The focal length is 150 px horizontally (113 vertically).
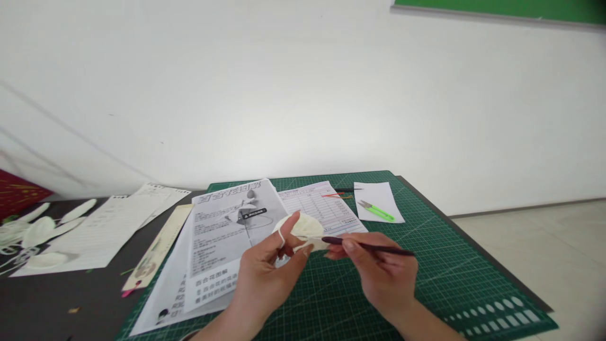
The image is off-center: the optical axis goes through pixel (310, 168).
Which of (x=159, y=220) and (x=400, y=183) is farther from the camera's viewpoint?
(x=400, y=183)

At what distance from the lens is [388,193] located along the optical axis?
1.376 ft

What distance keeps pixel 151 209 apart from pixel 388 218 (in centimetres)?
58.5

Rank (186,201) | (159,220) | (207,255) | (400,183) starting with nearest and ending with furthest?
1. (207,255)
2. (159,220)
3. (186,201)
4. (400,183)

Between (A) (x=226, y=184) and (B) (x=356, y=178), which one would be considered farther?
(B) (x=356, y=178)

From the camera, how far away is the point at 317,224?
11.96 inches

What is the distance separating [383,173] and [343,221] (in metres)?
0.285

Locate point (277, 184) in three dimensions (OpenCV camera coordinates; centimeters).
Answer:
(-10.2, 6.7, 46.3)

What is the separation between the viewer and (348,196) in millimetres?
424

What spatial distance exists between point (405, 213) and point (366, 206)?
95mm

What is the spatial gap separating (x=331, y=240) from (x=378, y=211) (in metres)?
0.234

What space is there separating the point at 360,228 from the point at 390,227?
72 mm

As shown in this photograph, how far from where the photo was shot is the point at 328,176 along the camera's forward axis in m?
0.511

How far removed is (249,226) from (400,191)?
42.7cm

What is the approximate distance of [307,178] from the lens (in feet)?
1.616

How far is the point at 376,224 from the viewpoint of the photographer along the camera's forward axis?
35.1cm

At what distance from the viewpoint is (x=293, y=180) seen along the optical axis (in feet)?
1.587

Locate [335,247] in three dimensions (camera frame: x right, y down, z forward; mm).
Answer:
(30, 131, 185)

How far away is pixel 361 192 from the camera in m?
0.428

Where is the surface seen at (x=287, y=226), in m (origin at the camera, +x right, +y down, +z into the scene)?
(-0.029, 0.096, 0.187)

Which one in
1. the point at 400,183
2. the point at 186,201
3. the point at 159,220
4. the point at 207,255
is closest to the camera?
the point at 207,255

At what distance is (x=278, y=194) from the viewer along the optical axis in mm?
424
